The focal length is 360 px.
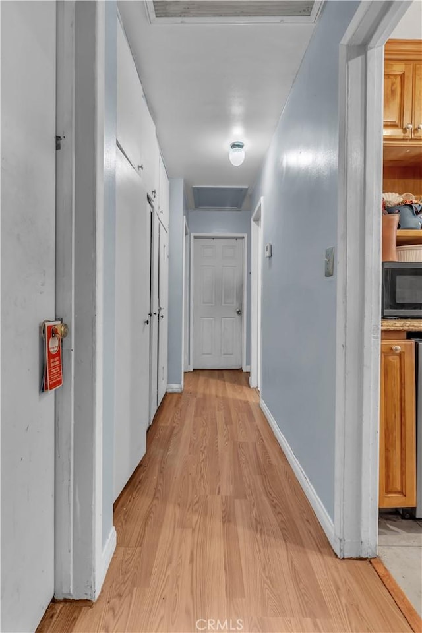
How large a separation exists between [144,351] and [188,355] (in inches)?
120

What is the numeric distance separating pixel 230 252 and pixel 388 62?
3713 millimetres

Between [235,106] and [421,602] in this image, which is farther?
[235,106]

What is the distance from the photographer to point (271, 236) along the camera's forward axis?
9.74 ft

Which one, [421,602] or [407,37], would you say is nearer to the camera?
[421,602]

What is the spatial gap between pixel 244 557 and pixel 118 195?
164 centimetres

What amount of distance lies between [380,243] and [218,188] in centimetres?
339

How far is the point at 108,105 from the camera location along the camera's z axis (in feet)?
4.45

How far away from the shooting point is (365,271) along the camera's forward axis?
1.39 metres

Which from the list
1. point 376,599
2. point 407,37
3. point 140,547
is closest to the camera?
point 376,599

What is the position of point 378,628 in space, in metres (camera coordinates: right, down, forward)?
(0.52, 0.96, 1.10)

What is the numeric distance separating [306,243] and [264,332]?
4.93 feet

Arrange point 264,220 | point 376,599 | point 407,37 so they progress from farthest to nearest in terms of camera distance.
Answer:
point 264,220, point 407,37, point 376,599

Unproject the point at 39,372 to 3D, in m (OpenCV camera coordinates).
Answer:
(-0.51, 0.17, 1.06)

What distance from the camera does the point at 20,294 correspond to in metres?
0.96

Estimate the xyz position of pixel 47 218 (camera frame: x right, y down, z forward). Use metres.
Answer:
(-0.51, -0.30, 1.10)

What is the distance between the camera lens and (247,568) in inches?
52.9

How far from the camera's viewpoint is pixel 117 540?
1.50 metres

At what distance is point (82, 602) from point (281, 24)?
8.63 feet

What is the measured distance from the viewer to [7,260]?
0.90m

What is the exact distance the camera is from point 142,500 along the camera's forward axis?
182cm

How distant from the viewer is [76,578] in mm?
1191
